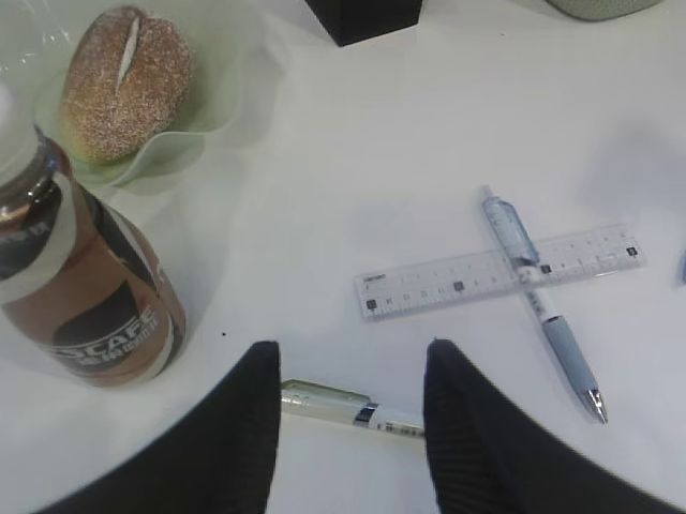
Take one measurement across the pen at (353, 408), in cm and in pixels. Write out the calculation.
Real span: about 1.5 cm
Edge pixels: (350, 424), (356, 393)
Span in the image = sqrt((356 - 350)^2 + (424 - 393)^2) = 32 px
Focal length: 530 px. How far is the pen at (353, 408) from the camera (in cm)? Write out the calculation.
Distance = focal length * real span / span in the image = 530 * 1.5 / 32 = 24.8 cm
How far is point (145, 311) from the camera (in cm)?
21.3
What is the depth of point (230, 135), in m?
0.35
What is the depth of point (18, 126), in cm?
13.9
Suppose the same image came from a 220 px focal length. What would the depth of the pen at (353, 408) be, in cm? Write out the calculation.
Distance = focal length * real span / span in the image = 220 * 1.5 / 32 = 10.3 cm
